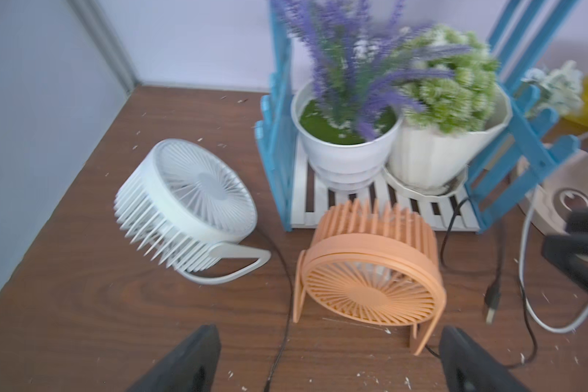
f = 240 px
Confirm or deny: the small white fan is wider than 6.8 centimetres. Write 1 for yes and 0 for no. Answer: 1
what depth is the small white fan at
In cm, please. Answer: 23 centimetres
